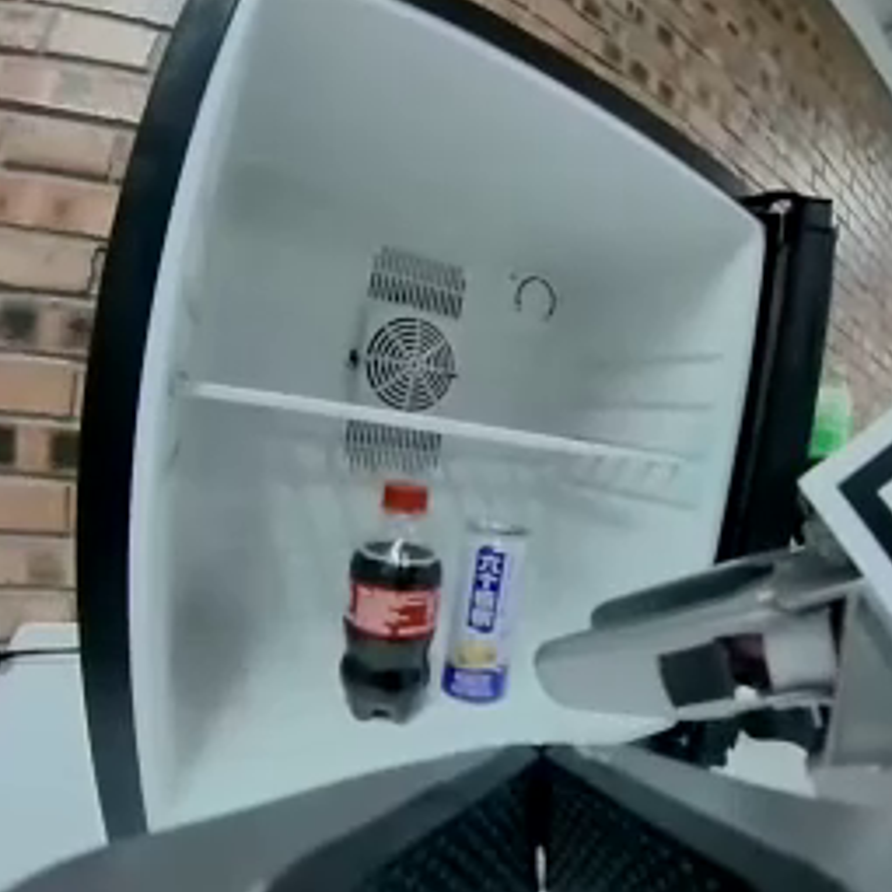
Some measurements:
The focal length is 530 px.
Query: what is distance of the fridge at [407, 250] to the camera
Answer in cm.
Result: 42.6 cm from the camera.
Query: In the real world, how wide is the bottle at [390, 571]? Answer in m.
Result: Looks like 0.054 m.
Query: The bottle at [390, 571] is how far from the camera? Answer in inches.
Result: Roughly 12.4 in from the viewpoint.
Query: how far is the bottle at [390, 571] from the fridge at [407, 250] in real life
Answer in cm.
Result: About 28.1 cm.
